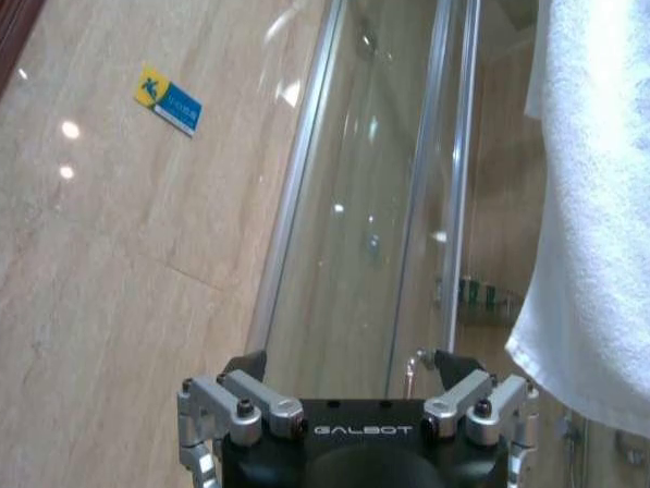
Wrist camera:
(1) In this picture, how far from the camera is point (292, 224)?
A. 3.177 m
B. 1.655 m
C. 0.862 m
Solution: C
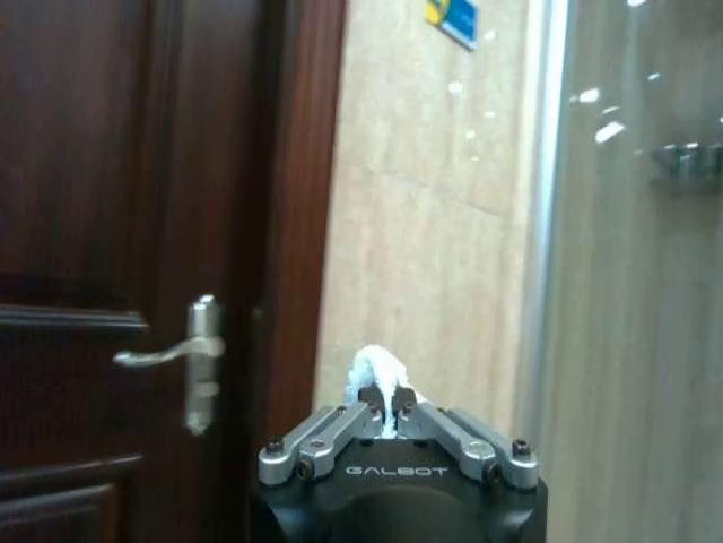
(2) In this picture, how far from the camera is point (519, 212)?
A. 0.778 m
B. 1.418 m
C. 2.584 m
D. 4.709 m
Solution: A
